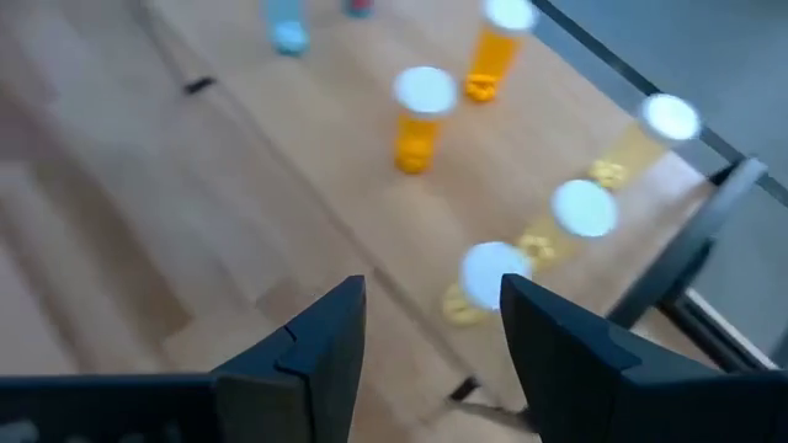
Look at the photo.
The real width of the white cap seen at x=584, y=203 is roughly 27 mm.
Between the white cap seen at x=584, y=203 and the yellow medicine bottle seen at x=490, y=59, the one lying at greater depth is the yellow medicine bottle.
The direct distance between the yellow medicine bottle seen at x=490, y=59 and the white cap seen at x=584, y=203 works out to 107 mm.
